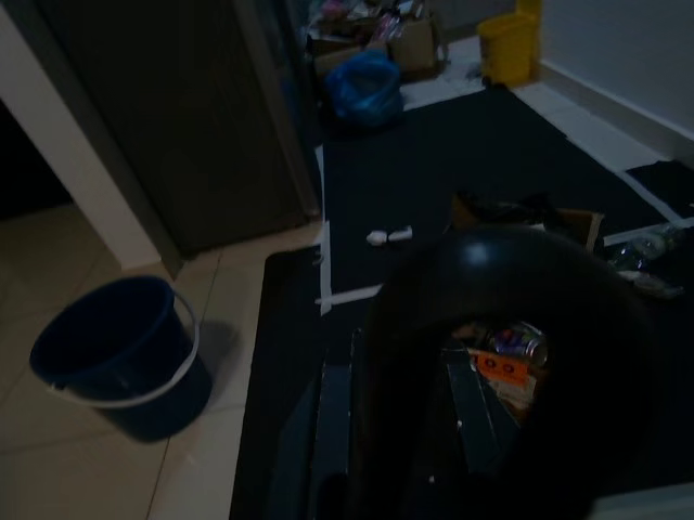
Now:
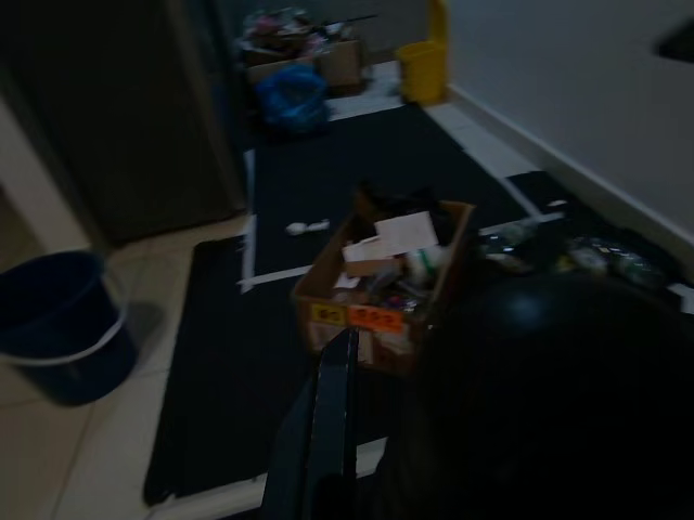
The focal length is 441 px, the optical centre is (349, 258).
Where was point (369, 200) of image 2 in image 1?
[469, 211]
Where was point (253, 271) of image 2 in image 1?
[330, 288]
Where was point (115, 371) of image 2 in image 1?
[190, 406]
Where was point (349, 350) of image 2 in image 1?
on the gripper
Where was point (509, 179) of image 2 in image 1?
[630, 172]
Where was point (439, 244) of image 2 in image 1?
hidden
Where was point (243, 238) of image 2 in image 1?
[319, 249]
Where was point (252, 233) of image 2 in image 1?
[326, 243]
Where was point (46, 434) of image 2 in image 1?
[122, 475]
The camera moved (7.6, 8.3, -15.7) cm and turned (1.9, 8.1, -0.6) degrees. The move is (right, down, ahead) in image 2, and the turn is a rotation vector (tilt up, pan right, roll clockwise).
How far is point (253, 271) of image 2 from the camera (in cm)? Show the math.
Match in image 1: (330, 288)
Lens distortion: small
With the camera's turn undone = (330, 288) rotated by (-1.9, -8.1, 0.6) degrees = (266, 303)
Shift in y = 303 - 271 = 32 px
Pixels from centre = 303 - 258 = 45 px
Depth = (focal length · move down - pixels from centre · move ahead) / shift = (441 · 8.3 - 45 · (-15.7)) / 32 = (3660.3 - (-706.5)) / 32 = 4366.8 / 32 = 136.5 cm
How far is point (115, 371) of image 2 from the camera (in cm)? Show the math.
Match in image 1: (190, 406)
Lens distortion: small
With the camera's turn undone = (190, 406) rotated by (-1.9, -8.1, 0.6) degrees = (111, 431)
Shift in y = 431 - 371 = 60 px
Pixels from centre = 431 - 258 = 173 px
Depth = (focal length · move down - pixels from centre · move ahead) / shift = (441 · 8.3 - 173 · (-15.7)) / 60 = (3660.3 - (-2716.1)) / 60 = 6376.4 / 60 = 106.3 cm
